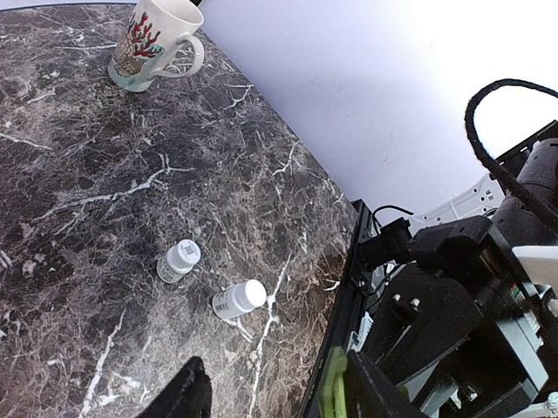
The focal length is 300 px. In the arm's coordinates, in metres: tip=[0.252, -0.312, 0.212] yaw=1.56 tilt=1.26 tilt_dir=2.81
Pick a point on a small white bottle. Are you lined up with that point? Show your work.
Small white bottle: pixel (237, 300)
Where the gripper would land if lowered vertically: (117, 385)
Offset right in the image ≈ 0.092 m
Offset up in the image ≈ 0.102 m
Image right, in the arm's axes = (cos(yaw), sin(yaw)) = (cos(1.56), sin(1.56)) = (0.011, 1.000)
Image up, in the arm's axes = (-sin(yaw), cos(yaw)) = (-1.000, 0.011)
Move = offset right × image right + offset up × image up = 0.092 × (0.011, 1.000) + 0.102 × (-1.000, 0.011) = (-0.101, 0.093) m
Target = tip + move = (0.252, -0.312) + (-0.101, 0.093) = (0.151, -0.219) m
Distance to move = √((-0.101)² + 0.093²) = 0.137 m
Lined up (within 0.02 m)? 0.137 ≥ 0.02, so no
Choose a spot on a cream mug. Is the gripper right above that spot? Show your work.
Cream mug: pixel (161, 25)
Where the gripper would land if lowered vertically: (117, 385)
Offset right in the image ≈ -0.115 m (as if seen from straight overhead; perspective puts the point's pixel right of the landing spot)
Offset up in the image ≈ 0.343 m
Image right, in the arm's axes = (cos(yaw), sin(yaw)) = (cos(1.56), sin(1.56)) = (0.011, 1.000)
Image up, in the arm's axes = (-sin(yaw), cos(yaw)) = (-1.000, 0.011)
Move = offset right × image right + offset up × image up = -0.115 × (0.011, 1.000) + 0.343 × (-1.000, 0.011) = (-0.344, -0.111) m
Target = tip + move = (0.252, -0.312) + (-0.344, -0.111) = (-0.092, -0.423) m
Distance to move = √((-0.344)² + (-0.111)²) = 0.361 m
Lined up (within 0.02 m)? 0.361 ≥ 0.02, so no
